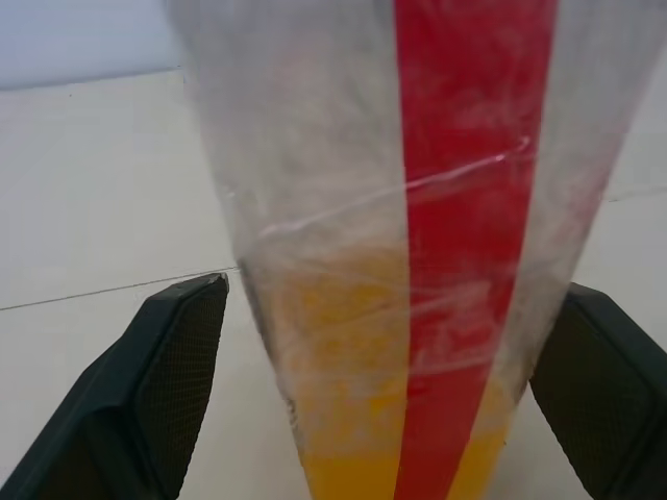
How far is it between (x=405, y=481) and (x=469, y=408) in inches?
0.72

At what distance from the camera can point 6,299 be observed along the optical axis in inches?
7.04

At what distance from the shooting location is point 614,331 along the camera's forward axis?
0.07 m

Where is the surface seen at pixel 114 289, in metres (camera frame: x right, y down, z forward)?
(-0.097, 0.016, 0.179)

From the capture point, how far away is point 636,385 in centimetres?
6.0

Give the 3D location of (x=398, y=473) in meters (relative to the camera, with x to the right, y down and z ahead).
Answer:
(0.011, 0.038, 0.069)

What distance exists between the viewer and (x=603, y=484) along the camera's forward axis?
6.5 cm

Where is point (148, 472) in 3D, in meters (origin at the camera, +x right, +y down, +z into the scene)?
(-0.028, 0.033, 0.061)

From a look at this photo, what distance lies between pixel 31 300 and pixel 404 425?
0.602ft

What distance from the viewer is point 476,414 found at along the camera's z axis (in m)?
0.07

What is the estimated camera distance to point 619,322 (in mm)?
69

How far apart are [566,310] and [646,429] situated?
2.2 cm

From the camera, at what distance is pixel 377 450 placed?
6.7cm

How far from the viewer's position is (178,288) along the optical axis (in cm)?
8.0

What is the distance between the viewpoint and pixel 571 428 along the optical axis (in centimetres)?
7.3
